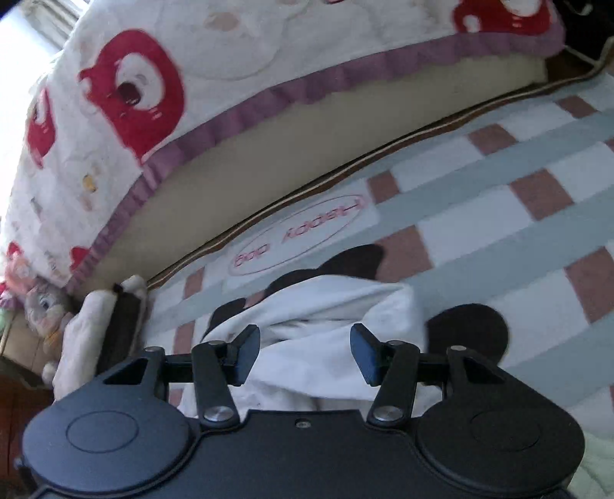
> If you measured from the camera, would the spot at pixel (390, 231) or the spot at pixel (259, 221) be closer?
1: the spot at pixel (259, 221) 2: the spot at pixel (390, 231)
2
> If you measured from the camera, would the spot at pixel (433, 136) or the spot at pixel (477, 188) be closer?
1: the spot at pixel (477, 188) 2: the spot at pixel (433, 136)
1
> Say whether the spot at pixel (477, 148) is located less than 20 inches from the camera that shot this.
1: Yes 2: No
1
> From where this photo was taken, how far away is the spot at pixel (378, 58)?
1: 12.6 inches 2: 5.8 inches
1
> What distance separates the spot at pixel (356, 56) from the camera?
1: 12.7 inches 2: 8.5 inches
1
